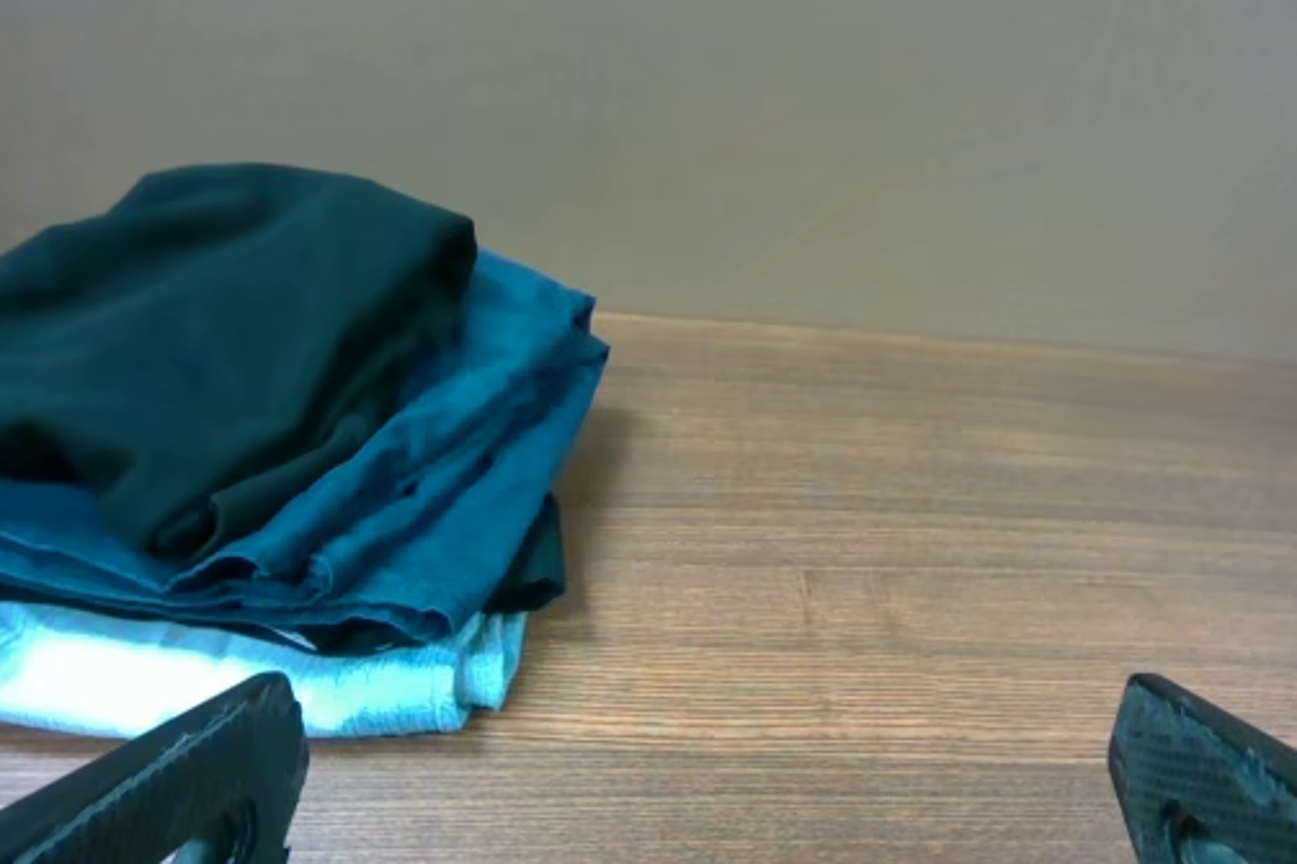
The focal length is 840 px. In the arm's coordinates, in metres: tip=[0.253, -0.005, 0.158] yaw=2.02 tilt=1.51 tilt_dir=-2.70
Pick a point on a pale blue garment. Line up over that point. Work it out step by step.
Pale blue garment: at (29, 664)
Going straight down, the gripper lands: below the picture
Offset right in the picture ≈ -0.210 m
Offset up in the picture ≈ 0.130 m
Picture right, in the arm's axes = (cos(yaw), sin(yaw)) = (cos(2.02), sin(2.02)) = (-0.434, 0.901)
Picture up, in the arm's axes = (-sin(yaw), cos(yaw)) = (-0.901, -0.434)
Move = offset right × picture right + offset up × picture up = -0.210 × (-0.434, 0.901) + 0.130 × (-0.901, -0.434) = (-0.026, -0.246) m
Target = tip + move = (0.253, -0.005) + (-0.026, -0.246) = (0.227, -0.251) m
Distance to move = √((-0.026)² + (-0.246)²) = 0.247 m
Lined up to begin with (within 0.02 m)? 0.247 ≥ 0.02, so no
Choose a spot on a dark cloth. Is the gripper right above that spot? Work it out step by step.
Dark cloth: at (166, 362)
Going straight down, the gripper lands: below the picture
Offset right in the picture ≈ -0.192 m
Offset up in the picture ≈ 0.206 m
Picture right, in the arm's axes = (cos(yaw), sin(yaw)) = (cos(2.02), sin(2.02)) = (-0.434, 0.901)
Picture up, in the arm's axes = (-sin(yaw), cos(yaw)) = (-0.901, -0.434)
Move = offset right × picture right + offset up × picture up = -0.192 × (-0.434, 0.901) + 0.206 × (-0.901, -0.434) = (-0.102, -0.262) m
Target = tip + move = (0.253, -0.005) + (-0.102, -0.262) = (0.151, -0.267) m
Distance to move = √((-0.102)² + (-0.262)²) = 0.281 m
Lined up (within 0.02 m)? 0.281 ≥ 0.02, so no
